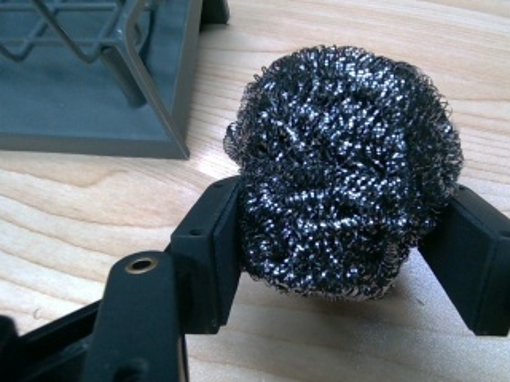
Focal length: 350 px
The distance from the camera to the steel wool scouring ball @ 341,144 is 7.2 cm.
A grasp on the steel wool scouring ball @ 341,144 requires a jaw opening of about 5.0 cm.
